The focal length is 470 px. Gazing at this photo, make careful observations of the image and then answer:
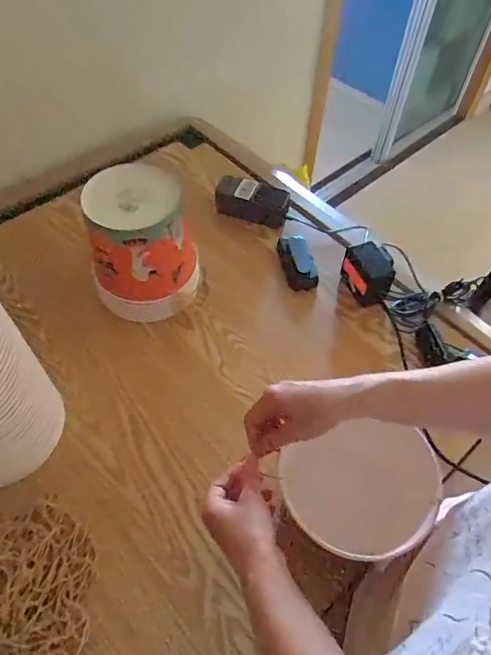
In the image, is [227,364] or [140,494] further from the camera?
[227,364]

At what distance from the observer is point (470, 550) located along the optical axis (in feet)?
1.150

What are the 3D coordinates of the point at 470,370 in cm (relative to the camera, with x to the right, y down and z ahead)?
(21.3, 4.1, 44.7)

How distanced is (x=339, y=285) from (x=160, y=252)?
303 mm

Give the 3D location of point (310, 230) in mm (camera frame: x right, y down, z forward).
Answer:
(117, -173, 845)

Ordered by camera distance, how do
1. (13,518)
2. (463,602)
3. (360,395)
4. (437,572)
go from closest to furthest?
(463,602)
(437,572)
(360,395)
(13,518)

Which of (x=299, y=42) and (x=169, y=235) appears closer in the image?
(x=169, y=235)

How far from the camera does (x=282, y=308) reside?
30.40 inches

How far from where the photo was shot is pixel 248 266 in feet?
2.639

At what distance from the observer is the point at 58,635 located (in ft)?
1.591

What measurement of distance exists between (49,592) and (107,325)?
1.228 feet

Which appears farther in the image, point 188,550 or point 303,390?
point 188,550

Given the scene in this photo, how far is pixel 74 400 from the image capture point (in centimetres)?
66.7

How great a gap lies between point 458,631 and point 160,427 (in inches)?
17.49

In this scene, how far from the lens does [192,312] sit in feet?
2.443

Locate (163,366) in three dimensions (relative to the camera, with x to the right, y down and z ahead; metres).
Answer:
(-0.123, 0.058, 0.703)

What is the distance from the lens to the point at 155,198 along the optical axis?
0.667m

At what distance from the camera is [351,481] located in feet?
2.017

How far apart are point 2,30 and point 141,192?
64.9 centimetres

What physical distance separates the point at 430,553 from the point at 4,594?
0.424m

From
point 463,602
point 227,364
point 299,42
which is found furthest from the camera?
point 299,42

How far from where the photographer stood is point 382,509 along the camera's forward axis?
60.3cm

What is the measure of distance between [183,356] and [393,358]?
316 mm
